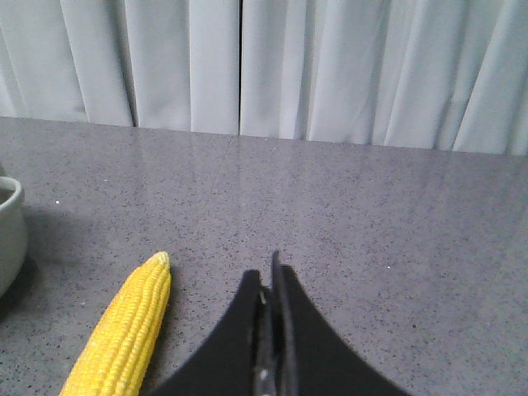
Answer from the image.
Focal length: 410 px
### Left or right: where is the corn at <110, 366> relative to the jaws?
left

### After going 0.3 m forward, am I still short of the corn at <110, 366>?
No.

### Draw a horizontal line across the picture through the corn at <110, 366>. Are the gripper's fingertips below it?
No.

